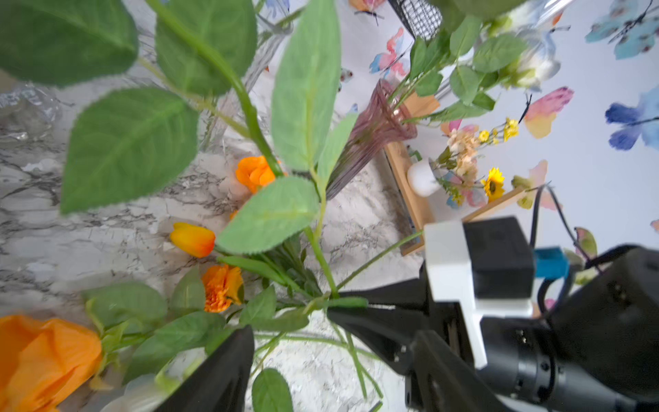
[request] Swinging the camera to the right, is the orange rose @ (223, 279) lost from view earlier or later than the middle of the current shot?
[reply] Earlier.
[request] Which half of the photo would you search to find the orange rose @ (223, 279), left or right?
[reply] Left.
